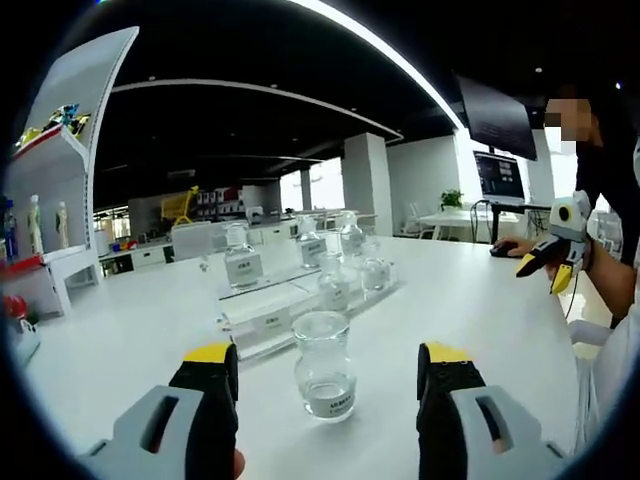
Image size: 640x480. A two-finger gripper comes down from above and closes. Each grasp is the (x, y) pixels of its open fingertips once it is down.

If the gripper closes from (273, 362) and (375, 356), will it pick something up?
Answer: Yes

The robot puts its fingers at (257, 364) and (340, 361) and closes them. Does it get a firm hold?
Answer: No

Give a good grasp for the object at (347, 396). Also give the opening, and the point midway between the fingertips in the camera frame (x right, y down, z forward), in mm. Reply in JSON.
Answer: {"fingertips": [[282, 362], [365, 354]], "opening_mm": 58, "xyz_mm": [-2, 80, 130]}

